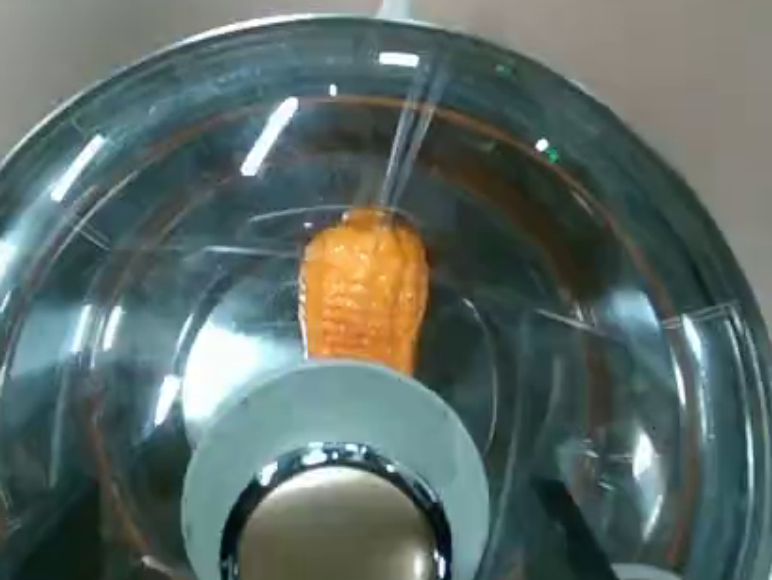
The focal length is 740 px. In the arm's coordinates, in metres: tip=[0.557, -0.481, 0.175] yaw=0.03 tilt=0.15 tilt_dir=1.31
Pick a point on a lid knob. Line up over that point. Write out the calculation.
Lid knob: pixel (336, 533)
Going straight down, the gripper lands at: (317, 493)
Error right in the picture: about 0.004 m
Error up in the picture: about 0.005 m, after correcting for the viewing angle (in raw pixels, the point is below the landing spot)
Picture right, in the arm's axes = (cos(yaw), sin(yaw)) = (cos(0.03), sin(0.03)) = (1.000, 0.030)
Picture up, in the arm's axes = (-sin(yaw), cos(yaw)) = (-0.030, 1.000)
Move = error right * picture right + error up * picture up = 0.004 * (1.000, 0.030) + 0.005 * (-0.030, 1.000) = (0.004, 0.005) m
Target = tip + move = (0.557, -0.481) + (0.004, 0.005) = (0.561, -0.476) m
Distance to move = sqrt(0.004^2 + 0.005^2) = 0.006 m
Already lined up (within 0.02 m)? 0.006 < 0.02, so yes
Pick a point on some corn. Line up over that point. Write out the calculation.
Corn: pixel (361, 288)
Going straight down, the gripper lands at: (317, 493)
Error right in the picture: about 0.011 m
Error up in the picture: about 0.043 m
Picture right, in the arm's axes = (cos(yaw), sin(yaw)) = (cos(0.03), sin(0.03)) = (1.000, 0.030)
Picture up, in the arm's axes = (-sin(yaw), cos(yaw)) = (-0.030, 1.000)
Move = error right * picture right + error up * picture up = 0.011 * (1.000, 0.030) + 0.043 * (-0.030, 1.000) = (0.010, 0.043) m
Target = tip + move = (0.557, -0.481) + (0.010, 0.043) = (0.567, -0.438) m
Distance to move = sqrt(0.010^2 + 0.043^2) = 0.044 m
Already lined up (within 0.02 m)? 0.044 >= 0.02, so no
